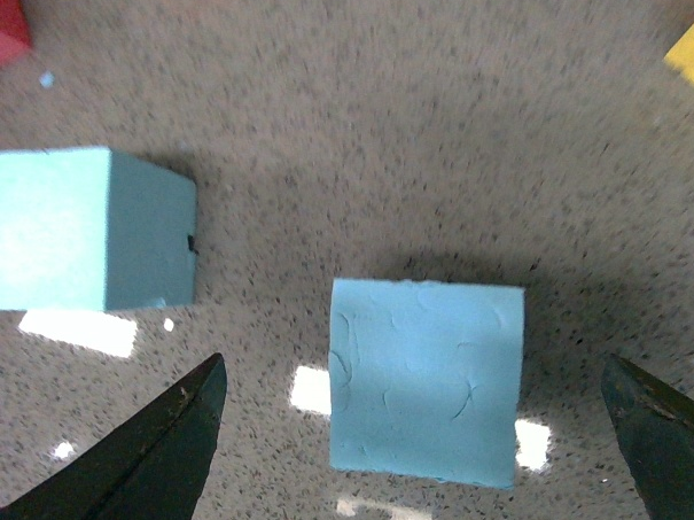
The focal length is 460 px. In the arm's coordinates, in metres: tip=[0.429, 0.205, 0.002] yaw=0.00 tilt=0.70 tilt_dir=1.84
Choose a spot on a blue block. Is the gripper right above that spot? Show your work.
Blue block: pixel (427, 355)
Where the gripper would land: (420, 356)
Error right in the image ≈ 0.002 m
Error up in the image ≈ 0.001 m
Image right, in the arm's axes = (cos(yaw), sin(yaw)) = (cos(0.00), sin(0.00)) = (1.000, 0.000)
Image up, in the arm's axes = (-sin(yaw), cos(yaw)) = (0.000, 1.000)
Move = error right × image right + error up × image up = 0.002 × (1.000, 0.000) + 0.001 × (0.000, 1.000) = (0.002, 0.001) m
Target = tip + move = (0.429, 0.205) + (0.002, 0.001) = (0.431, 0.206) m
Length of the move = √(0.002² + 0.001²) = 0.002 m
Lined up (within 0.02 m)? 0.002 < 0.02, so yes
